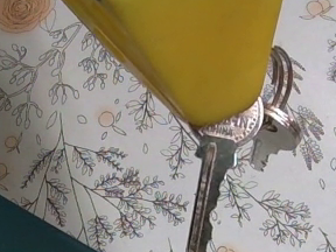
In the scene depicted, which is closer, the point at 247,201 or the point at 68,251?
the point at 68,251

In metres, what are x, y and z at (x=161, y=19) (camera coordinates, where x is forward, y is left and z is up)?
(0.074, 0.001, 0.017)

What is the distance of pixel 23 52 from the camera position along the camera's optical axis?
27.0 cm

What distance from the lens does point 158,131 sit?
0.800ft

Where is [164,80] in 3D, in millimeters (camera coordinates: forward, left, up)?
(83, 1, 8)

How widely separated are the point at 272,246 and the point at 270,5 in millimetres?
162

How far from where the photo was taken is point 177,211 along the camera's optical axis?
227 millimetres

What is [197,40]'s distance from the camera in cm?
7.9

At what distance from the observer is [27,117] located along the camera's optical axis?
0.255 metres

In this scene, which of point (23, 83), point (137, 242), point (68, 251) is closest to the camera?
point (68, 251)

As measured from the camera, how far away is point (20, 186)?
240mm

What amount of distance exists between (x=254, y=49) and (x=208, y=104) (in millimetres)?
13

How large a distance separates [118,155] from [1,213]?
13.6 centimetres

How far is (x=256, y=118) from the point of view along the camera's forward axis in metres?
0.094

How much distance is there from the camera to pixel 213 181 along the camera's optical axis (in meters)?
0.093

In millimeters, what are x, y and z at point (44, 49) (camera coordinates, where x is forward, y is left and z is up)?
(270, 74, 45)

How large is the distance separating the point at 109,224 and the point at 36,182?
46mm

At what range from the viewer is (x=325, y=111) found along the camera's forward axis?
0.782 ft

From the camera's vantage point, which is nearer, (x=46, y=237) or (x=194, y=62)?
(x=194, y=62)

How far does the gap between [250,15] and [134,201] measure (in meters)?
0.165

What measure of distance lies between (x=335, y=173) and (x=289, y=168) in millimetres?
22

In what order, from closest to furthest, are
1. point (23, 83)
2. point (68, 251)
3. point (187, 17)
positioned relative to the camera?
point (187, 17)
point (68, 251)
point (23, 83)

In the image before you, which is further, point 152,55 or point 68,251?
point 68,251
